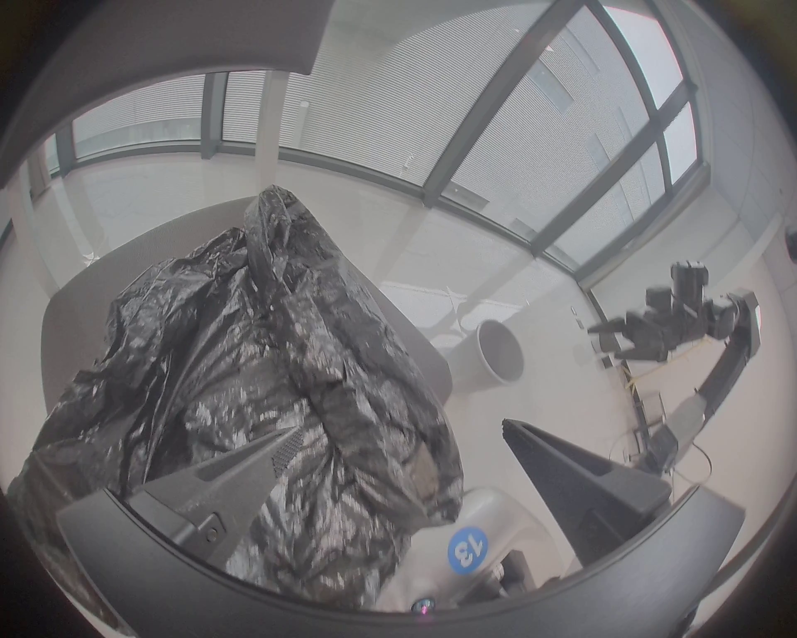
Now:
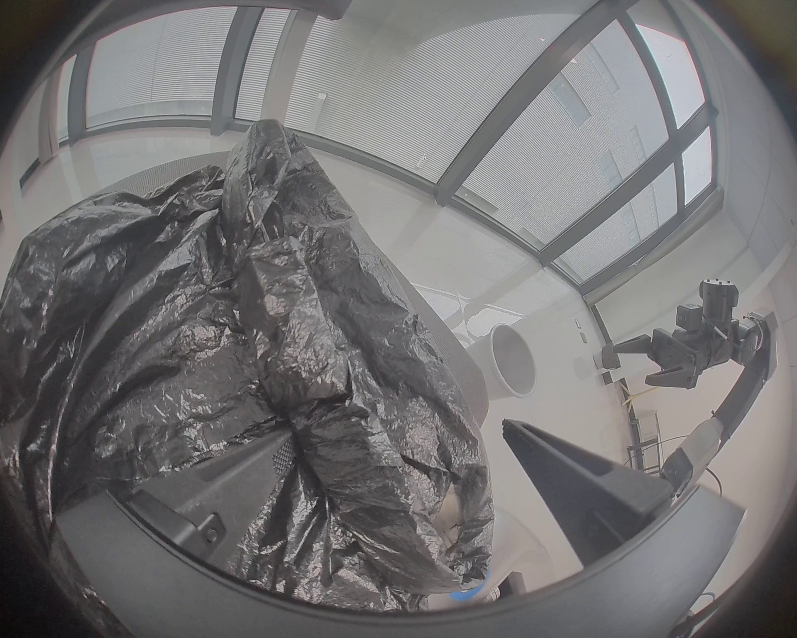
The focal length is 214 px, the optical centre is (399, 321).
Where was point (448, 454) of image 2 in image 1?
[415, 417]
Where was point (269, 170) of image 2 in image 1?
[278, 233]
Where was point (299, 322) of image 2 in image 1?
[315, 338]
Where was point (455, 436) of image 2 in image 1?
[419, 405]
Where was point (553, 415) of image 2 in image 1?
[552, 400]
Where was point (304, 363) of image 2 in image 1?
[319, 361]
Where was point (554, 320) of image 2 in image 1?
[549, 309]
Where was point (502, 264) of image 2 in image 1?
[493, 259]
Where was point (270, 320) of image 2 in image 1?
[299, 337]
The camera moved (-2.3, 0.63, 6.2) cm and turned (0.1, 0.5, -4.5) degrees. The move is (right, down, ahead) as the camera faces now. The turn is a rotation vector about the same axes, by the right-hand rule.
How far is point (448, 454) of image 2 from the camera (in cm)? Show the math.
In image 1: (415, 417)
Lens distortion: too large to triangulate
Depth: about 11.0 cm
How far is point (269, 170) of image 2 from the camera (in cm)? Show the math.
In image 1: (278, 233)
Lens distortion: too large to triangulate
Depth: about 9.3 cm
